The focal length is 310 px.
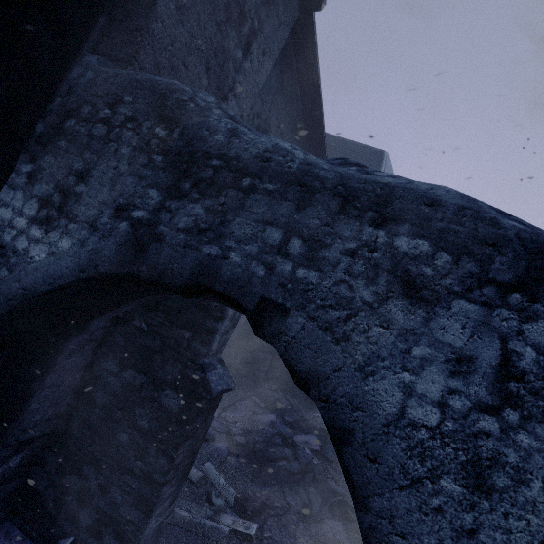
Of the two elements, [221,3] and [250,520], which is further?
[250,520]

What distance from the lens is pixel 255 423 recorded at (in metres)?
7.42

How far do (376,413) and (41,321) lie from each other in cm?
237

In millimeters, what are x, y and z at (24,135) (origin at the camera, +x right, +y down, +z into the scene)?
(-1820, -1011, 2292)

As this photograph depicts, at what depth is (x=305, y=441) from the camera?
7.24 meters

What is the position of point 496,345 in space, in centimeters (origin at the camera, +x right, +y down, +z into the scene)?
(91, 30, 126)

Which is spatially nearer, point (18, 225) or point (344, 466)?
point (344, 466)

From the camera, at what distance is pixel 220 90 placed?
3.56m

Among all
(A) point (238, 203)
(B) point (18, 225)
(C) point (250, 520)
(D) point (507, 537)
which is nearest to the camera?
(D) point (507, 537)

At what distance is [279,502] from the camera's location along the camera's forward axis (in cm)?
474

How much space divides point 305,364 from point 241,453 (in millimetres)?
5146

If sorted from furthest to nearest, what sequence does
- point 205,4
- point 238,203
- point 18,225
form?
point 205,4 > point 18,225 > point 238,203

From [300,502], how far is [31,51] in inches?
243

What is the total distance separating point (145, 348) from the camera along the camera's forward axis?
3.30 m

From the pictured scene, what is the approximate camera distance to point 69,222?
208 cm

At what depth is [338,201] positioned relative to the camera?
62.3 inches

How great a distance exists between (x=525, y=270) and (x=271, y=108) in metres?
5.40

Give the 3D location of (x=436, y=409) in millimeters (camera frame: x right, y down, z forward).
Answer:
(660, 553, 1260)

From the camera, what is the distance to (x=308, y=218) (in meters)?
1.60

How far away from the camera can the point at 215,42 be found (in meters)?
3.18

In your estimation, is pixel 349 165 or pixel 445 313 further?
pixel 349 165

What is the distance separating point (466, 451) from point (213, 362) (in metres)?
2.62

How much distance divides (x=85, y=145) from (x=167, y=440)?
8.83 feet
